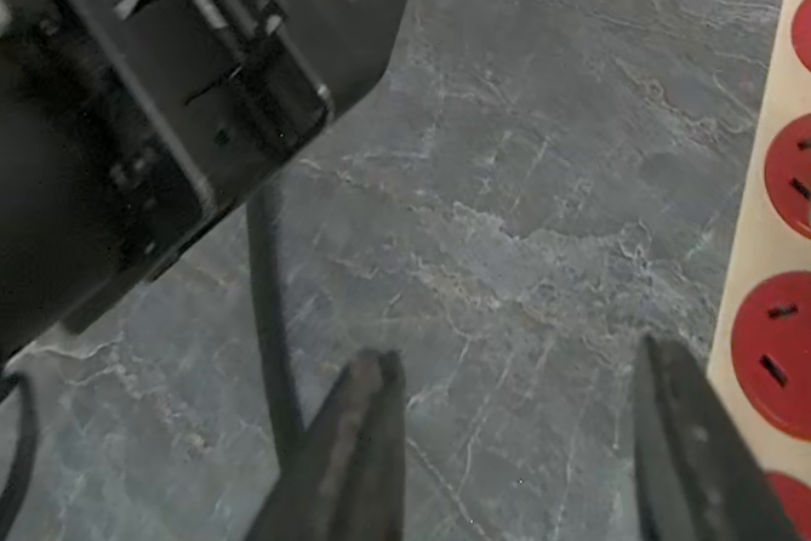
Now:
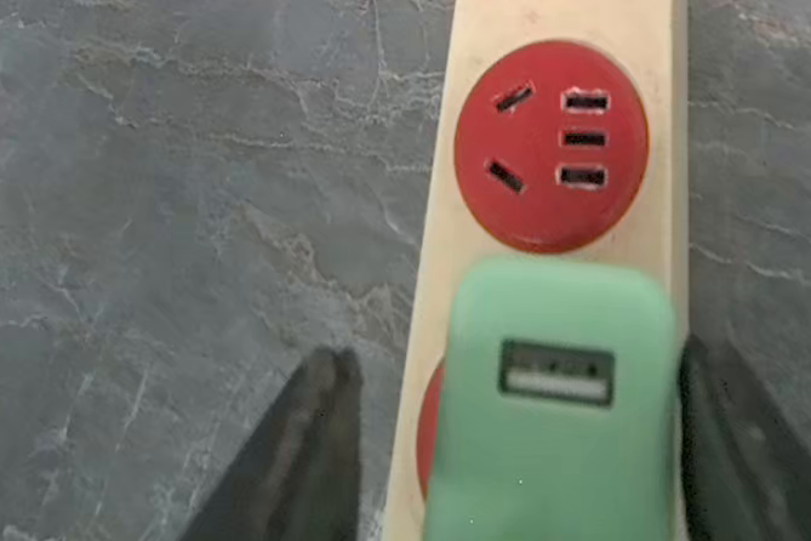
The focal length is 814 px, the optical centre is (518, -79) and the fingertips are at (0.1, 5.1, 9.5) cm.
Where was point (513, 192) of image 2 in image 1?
out of view
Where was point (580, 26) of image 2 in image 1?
out of view
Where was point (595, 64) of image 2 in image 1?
out of view
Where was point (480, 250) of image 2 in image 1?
[808, 83]
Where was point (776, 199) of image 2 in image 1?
out of view
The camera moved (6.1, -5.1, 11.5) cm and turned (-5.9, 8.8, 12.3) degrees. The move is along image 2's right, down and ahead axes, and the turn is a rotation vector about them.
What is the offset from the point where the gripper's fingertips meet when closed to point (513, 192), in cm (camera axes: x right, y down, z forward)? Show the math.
Match in image 1: out of view, so can't triangulate
Depth by eye ≈ 14.7 cm
Right of the camera ≈ -0.1 cm
Down from the camera ≈ 4.6 cm
From the fingertips = (right, down, depth) − fingertips = (-0.1, 4.6, 14.7) − (0.1, 5.1, 9.5) = (-0.2, -0.5, 5.2) cm
If I closed now, would that point be between the fingertips? no
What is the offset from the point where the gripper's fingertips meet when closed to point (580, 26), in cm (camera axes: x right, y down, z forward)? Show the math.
Match in image 1: out of view, so can't triangulate
Depth by eye ≈ 16.1 cm
Right of the camera ≈ 1.2 cm
Down from the camera ≈ 1.9 cm
From the fingertips = (right, down, depth) − fingertips = (1.2, 1.9, 16.1) − (0.1, 5.1, 9.5) = (1.1, -3.2, 6.6) cm
If I closed now, would that point be between the fingertips? no
